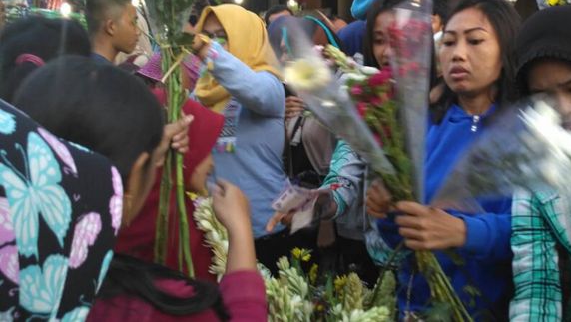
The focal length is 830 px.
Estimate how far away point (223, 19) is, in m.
3.041
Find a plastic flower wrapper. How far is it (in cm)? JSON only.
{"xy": [413, 77], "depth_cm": 169.8}
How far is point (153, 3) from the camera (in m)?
2.078
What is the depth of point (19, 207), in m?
1.280
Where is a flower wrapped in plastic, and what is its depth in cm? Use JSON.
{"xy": [530, 156], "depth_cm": 162.0}
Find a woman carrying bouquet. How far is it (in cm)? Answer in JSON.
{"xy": [444, 147], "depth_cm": 218.6}
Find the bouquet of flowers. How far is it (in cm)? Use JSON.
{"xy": [382, 116], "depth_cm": 170.6}
